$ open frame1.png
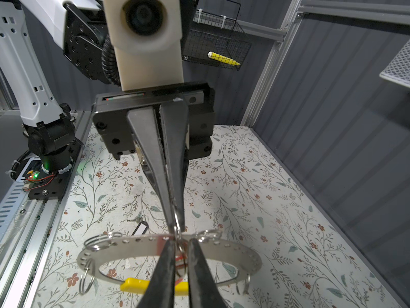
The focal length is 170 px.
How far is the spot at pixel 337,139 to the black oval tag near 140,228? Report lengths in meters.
about 0.615 meters
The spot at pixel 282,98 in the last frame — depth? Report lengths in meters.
about 0.765 meters
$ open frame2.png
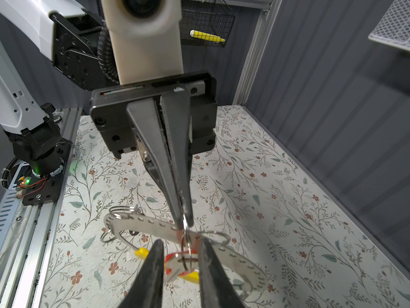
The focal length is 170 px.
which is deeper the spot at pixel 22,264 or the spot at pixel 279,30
the spot at pixel 279,30
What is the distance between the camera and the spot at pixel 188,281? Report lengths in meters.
about 0.329 meters
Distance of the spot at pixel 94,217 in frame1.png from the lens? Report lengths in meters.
about 0.364 meters
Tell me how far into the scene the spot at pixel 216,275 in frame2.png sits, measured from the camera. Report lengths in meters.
about 0.070 meters
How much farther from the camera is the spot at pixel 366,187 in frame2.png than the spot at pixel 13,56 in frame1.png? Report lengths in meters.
0.257 meters
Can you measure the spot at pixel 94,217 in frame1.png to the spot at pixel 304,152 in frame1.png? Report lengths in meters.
about 0.700 meters
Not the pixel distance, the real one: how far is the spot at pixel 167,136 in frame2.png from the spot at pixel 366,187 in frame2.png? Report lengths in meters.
about 0.608 meters
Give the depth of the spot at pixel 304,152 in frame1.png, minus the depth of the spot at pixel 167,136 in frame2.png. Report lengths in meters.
0.571 meters
